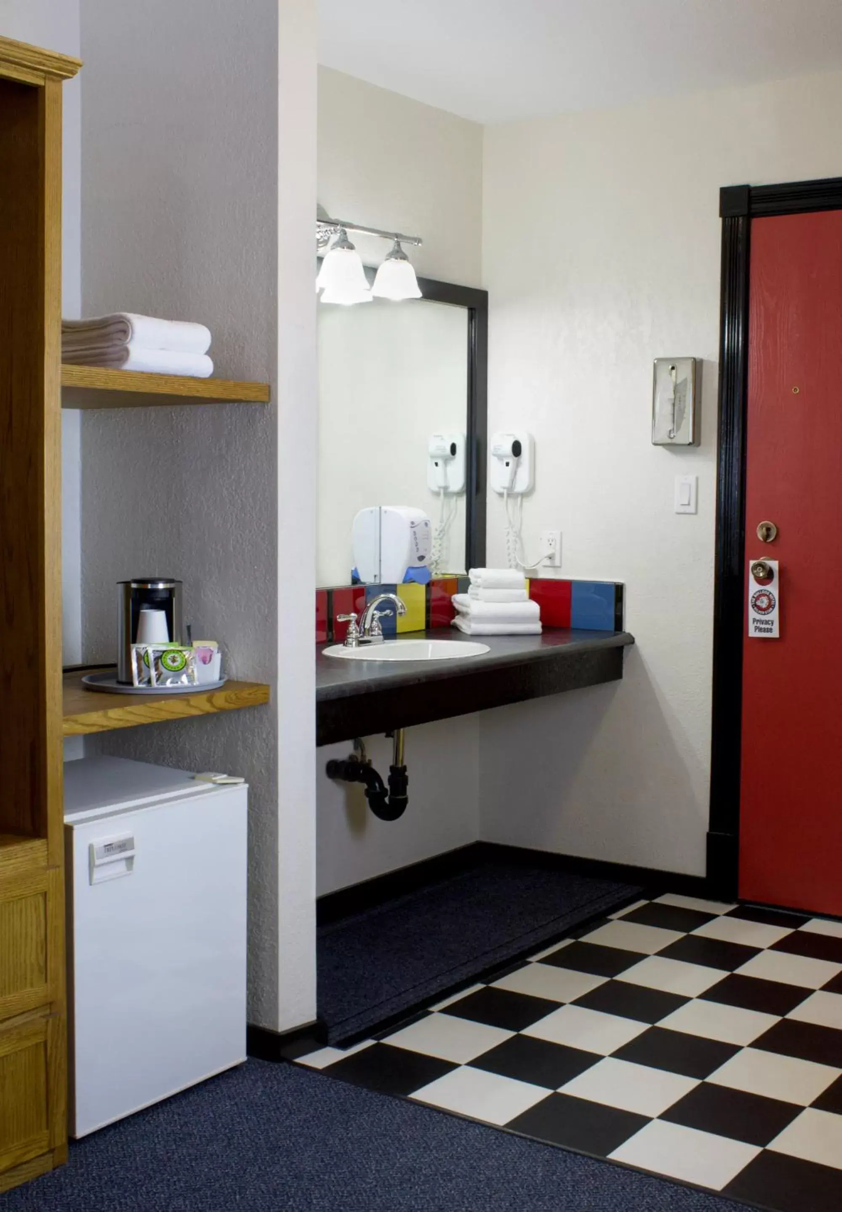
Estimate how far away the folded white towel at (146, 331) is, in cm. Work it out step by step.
Opposite edges: (61, 331), (211, 336)
True size ≈ 28.2 cm
Size in the image = √((211 - 61)² + (336 - 331)²) = 150 px
Focal length ≈ 1320 px
Distance from the camera = focal length × true size / size in the image = 1320 × 28.2 / 150 = 248.2 cm
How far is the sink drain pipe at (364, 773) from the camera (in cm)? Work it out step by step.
Opposite edges: (395, 731), (394, 821)
True size ≈ 24.7 cm
Size in the image = √((395 - 394)² + (821 - 731)²) = 90 px
Distance from the camera = focal length × true size / size in the image = 1320 × 24.7 / 90 = 362.3 cm
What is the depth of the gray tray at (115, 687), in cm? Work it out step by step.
Opposite edges: (81, 678), (221, 687)
True size ≈ 27.5 cm
Size in the image = √((221 - 81)² + (687 - 678)²) = 140 px
Distance from the camera = focal length × true size / size in the image = 1320 × 27.5 / 140 = 259.3 cm
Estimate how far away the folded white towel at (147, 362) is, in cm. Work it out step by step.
Opposite edges: (63, 354), (213, 368)
True size ≈ 28.2 cm
Size in the image = √((213 - 63)² + (368 - 354)²) = 151 px
Distance from the camera = focal length × true size / size in the image = 1320 × 28.2 / 151 = 246.5 cm
